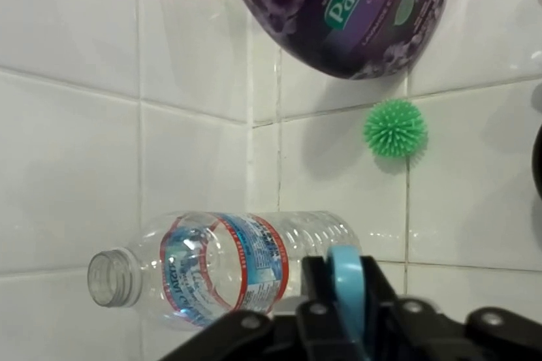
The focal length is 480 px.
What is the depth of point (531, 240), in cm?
27.9
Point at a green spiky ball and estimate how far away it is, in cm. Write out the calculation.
Location: (396, 128)
Endpoints: (363, 129), (427, 129)
Span in pixels = 427 - 363 = 64 px
True span: about 4.0 cm
Distance from the camera = focal length * true span / span in pixels = 480 * 4.0 / 64 = 30.0 cm
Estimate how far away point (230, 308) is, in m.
0.25
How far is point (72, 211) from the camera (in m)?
0.30
